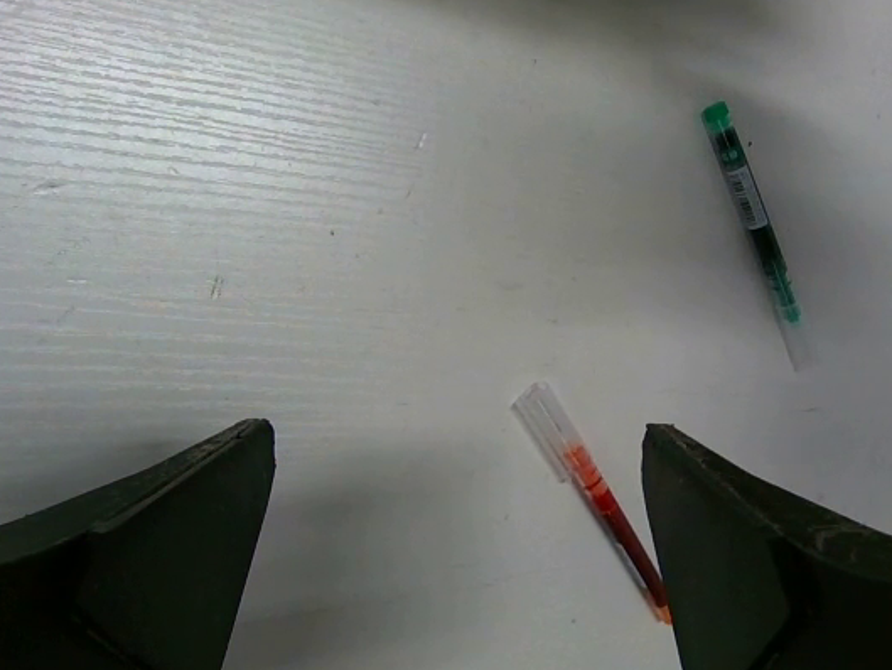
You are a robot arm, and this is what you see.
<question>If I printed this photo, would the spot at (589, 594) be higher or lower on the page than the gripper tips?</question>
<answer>In the photo, the spot at (589, 594) appears lower than the gripper tips.</answer>
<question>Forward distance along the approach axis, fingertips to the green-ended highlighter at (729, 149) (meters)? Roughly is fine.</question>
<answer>The green-ended highlighter at (729, 149) is 0.17m ahead.</answer>
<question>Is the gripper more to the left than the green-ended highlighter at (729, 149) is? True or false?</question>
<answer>true</answer>
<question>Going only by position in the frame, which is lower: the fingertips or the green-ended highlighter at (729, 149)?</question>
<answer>The fingertips are lower in the frame.</answer>
